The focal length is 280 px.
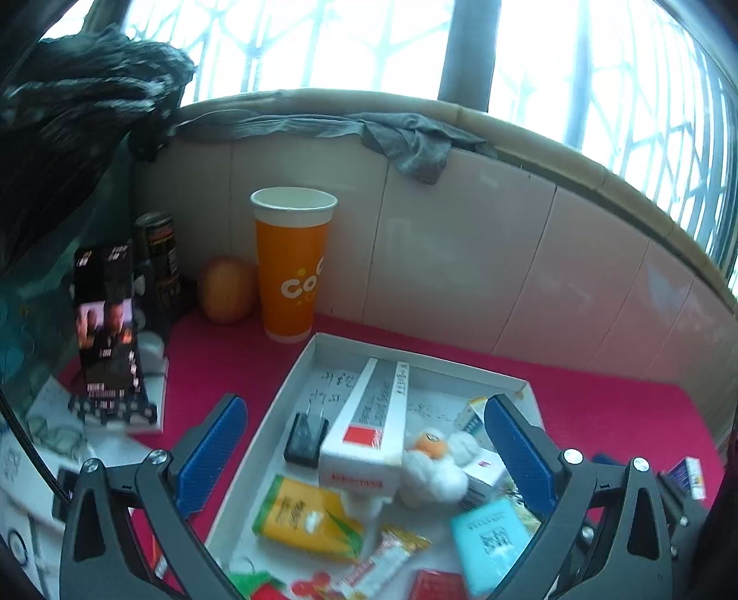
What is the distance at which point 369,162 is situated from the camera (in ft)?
0.97

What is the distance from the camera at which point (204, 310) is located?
0.33 metres

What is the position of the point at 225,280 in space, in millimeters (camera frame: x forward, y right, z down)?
(321, -173, -36)

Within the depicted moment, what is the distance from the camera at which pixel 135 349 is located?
0.20m

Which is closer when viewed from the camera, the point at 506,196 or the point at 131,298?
the point at 131,298

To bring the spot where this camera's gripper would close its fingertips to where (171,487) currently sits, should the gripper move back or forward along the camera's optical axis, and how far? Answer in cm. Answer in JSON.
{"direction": "back", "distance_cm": 7.8}

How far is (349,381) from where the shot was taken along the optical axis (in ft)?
1.02

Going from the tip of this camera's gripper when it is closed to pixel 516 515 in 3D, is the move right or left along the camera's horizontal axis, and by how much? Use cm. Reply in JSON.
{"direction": "right", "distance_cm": 11.2}

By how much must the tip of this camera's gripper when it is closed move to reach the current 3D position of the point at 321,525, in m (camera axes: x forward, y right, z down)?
(0.019, -0.029, 0.111)

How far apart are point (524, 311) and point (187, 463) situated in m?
0.40

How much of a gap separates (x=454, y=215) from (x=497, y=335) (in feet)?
0.61

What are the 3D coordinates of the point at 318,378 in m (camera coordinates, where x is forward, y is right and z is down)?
(0.307, -0.052, 0.076)

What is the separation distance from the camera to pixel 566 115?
1.083 ft

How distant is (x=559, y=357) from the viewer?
380mm

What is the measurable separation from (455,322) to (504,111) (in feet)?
1.38

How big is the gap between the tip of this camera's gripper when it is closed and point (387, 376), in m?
0.13

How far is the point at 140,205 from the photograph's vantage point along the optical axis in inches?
13.74

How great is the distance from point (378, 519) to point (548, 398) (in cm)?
29.1

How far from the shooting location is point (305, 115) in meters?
0.28

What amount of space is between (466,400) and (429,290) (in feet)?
0.48

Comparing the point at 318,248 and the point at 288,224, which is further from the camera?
the point at 318,248

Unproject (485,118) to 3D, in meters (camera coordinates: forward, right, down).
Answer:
(0.264, 0.146, -0.230)

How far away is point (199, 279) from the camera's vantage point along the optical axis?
326mm

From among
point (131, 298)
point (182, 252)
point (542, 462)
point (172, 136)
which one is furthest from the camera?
point (182, 252)

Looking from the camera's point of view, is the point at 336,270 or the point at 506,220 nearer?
the point at 506,220

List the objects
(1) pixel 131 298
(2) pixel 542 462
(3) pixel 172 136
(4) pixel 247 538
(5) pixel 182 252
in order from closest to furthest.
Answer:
(2) pixel 542 462 < (4) pixel 247 538 < (1) pixel 131 298 < (3) pixel 172 136 < (5) pixel 182 252
